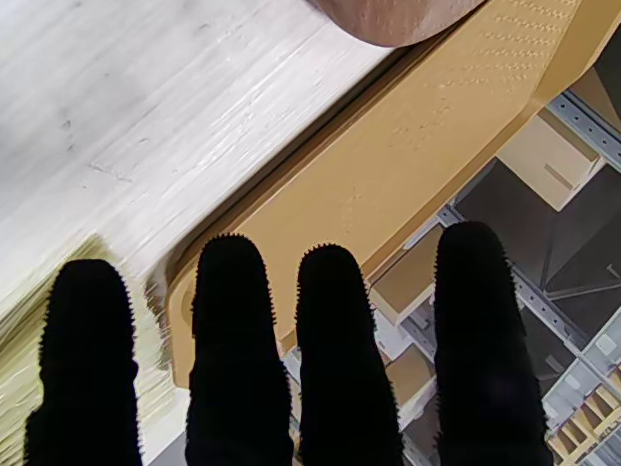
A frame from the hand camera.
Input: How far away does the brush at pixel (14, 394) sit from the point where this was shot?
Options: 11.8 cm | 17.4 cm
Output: 17.4 cm
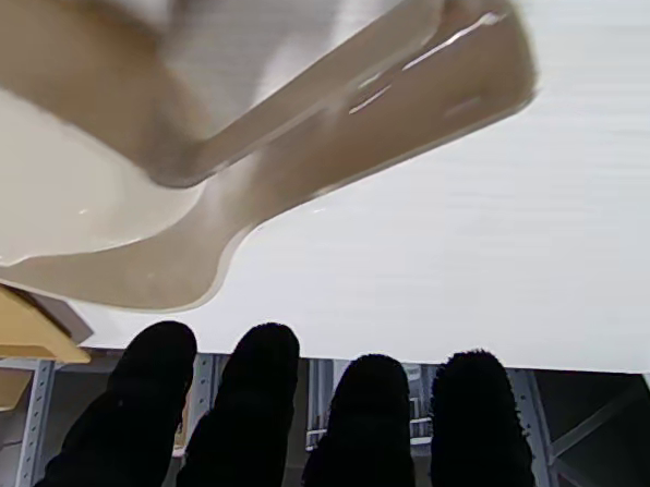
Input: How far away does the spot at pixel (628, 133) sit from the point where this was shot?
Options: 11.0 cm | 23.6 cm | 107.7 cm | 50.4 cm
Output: 23.6 cm
